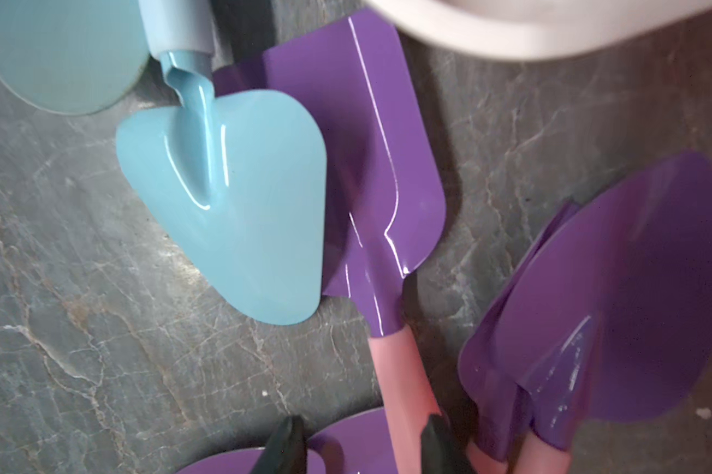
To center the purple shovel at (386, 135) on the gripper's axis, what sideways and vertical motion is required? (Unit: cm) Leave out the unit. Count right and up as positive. (+0.9, +5.7)
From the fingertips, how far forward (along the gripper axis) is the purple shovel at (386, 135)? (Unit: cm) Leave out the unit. 6.8
